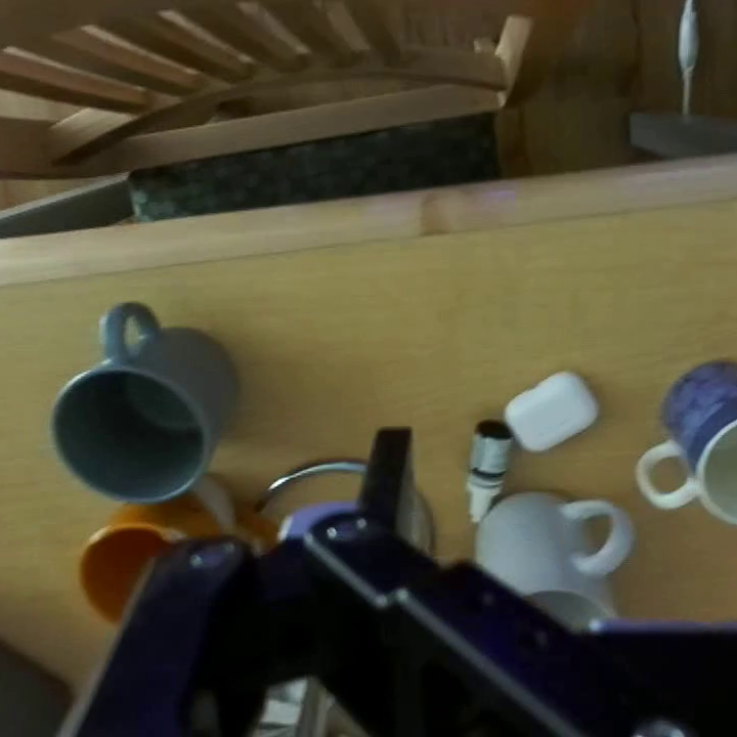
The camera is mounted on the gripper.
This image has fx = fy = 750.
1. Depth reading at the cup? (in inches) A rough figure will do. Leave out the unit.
20
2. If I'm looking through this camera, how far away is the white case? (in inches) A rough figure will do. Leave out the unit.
20
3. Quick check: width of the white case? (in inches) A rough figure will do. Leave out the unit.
2
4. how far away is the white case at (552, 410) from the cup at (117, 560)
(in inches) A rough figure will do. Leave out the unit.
12
